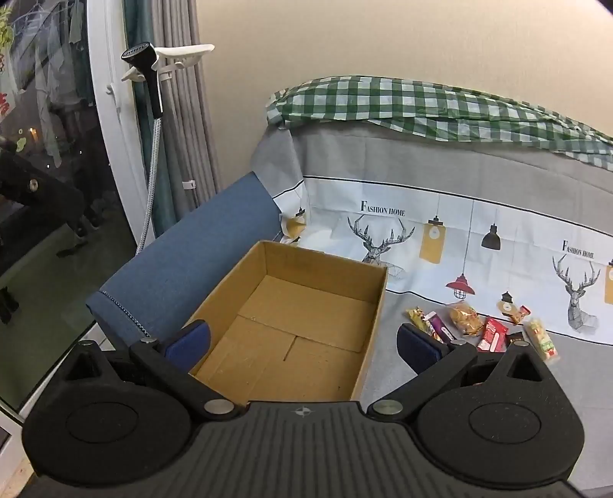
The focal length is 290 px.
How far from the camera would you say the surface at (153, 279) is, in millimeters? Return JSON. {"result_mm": 467}
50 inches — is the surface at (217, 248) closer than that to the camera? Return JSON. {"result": true}
